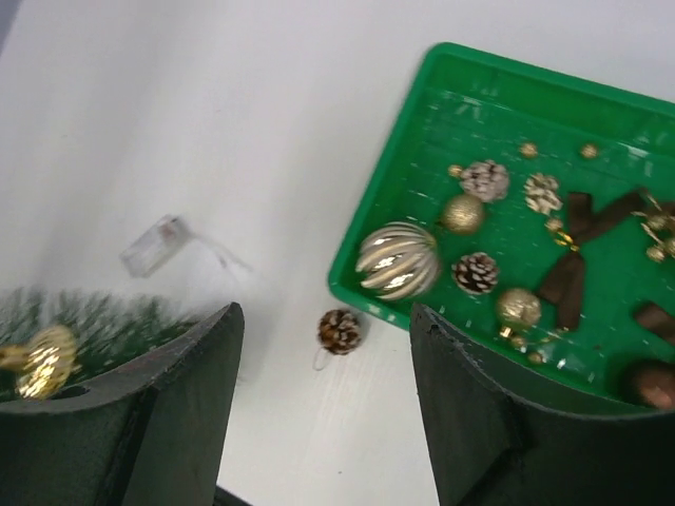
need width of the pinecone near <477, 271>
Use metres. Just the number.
0.04
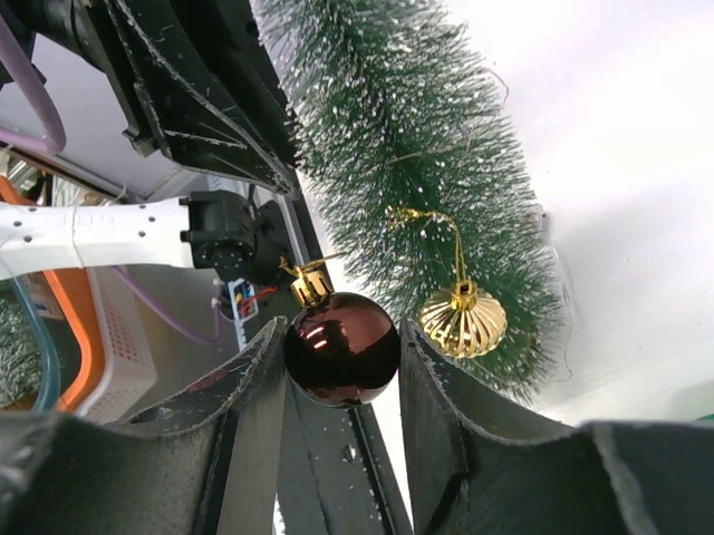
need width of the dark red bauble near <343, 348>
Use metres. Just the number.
0.03
